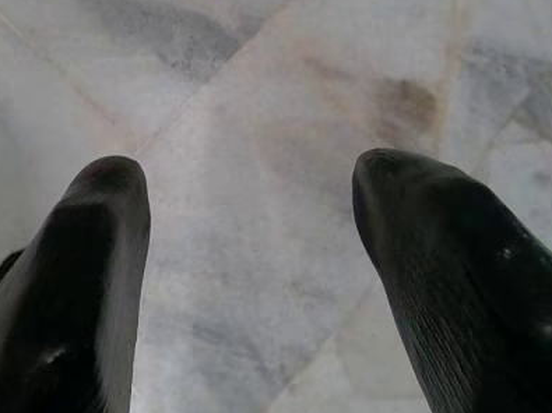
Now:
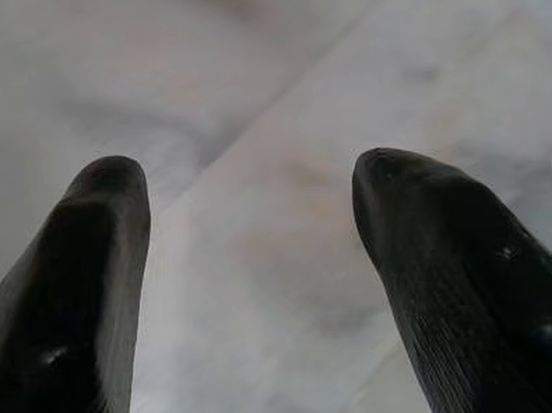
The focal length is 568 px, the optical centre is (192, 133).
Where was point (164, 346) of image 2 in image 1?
[189, 228]
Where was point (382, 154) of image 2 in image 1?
on the gripper
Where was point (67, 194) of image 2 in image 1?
on the gripper
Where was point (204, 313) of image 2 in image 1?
[227, 197]
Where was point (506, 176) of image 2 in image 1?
[520, 75]
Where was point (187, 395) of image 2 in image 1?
[213, 275]
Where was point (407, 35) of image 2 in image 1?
out of view
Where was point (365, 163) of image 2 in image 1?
on the gripper
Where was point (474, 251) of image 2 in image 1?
on the gripper
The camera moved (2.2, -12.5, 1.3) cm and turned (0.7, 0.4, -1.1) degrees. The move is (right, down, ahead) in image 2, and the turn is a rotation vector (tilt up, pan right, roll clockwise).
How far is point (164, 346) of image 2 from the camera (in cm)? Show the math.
In image 1: (189, 228)
Lens distortion: small
With the camera's turn undone = (189, 228) rotated by (-0.7, -0.4, 1.1) degrees = (183, 235)
Disparity in y = 235 − 346 = -111 px
Pixels from centre = 235 − 133 = 102 px
Depth = (focal length × move down − pixels from centre × move ahead) ÷ disparity = (568 × (-12.5) − 102 × 1.3) ÷ (-111) = (-7100 − 132.6) ÷ (-111) = -7232.6 ÷ (-111) = 65.2 cm
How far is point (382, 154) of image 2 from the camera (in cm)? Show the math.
In image 1: it moves with the camera, so can't triangulate
Estimated depth ≈ 9.8 cm
